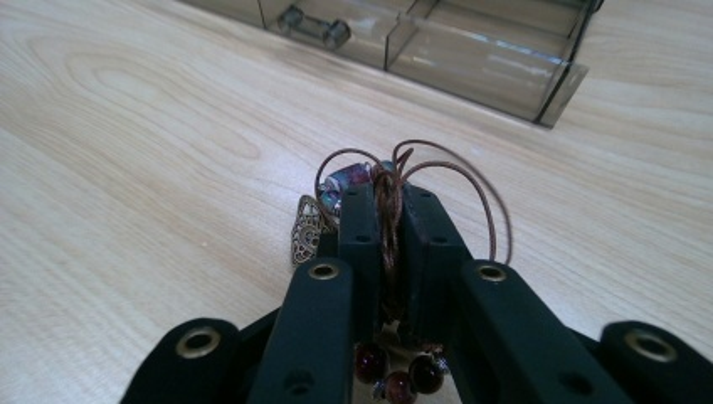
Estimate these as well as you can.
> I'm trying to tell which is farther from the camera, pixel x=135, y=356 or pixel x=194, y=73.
pixel x=194, y=73
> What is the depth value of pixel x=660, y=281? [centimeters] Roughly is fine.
12
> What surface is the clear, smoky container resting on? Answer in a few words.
A light wood-grain tabletop
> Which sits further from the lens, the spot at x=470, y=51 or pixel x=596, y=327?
spot at x=470, y=51
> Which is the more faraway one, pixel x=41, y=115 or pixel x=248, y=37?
pixel x=248, y=37
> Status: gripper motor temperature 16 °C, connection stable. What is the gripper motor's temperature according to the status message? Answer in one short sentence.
The gripper motor's temperature is 16 °C.
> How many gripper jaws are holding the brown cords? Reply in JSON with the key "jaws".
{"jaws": 2}
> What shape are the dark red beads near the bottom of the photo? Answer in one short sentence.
The dark red beads are round.
